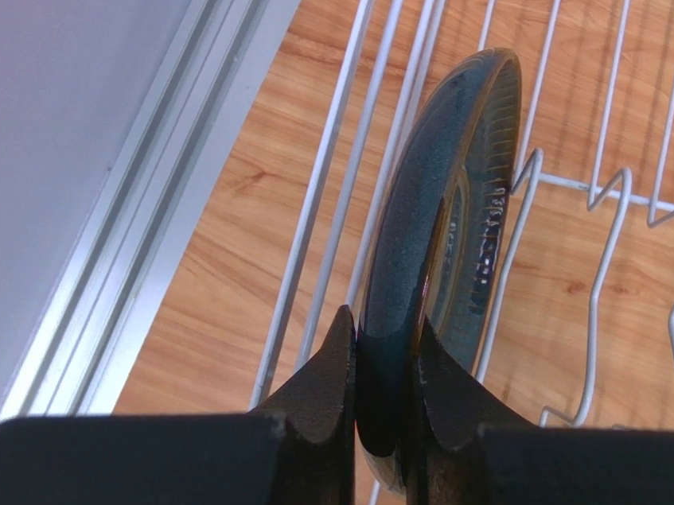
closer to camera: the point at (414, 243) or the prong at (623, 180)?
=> the point at (414, 243)
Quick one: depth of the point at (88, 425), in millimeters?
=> 36 millimeters
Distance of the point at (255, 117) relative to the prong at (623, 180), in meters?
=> 0.180 meters
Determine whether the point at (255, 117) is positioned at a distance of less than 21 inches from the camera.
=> yes
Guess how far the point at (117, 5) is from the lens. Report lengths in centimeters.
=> 25.7 centimeters
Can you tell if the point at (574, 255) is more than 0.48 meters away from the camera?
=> no
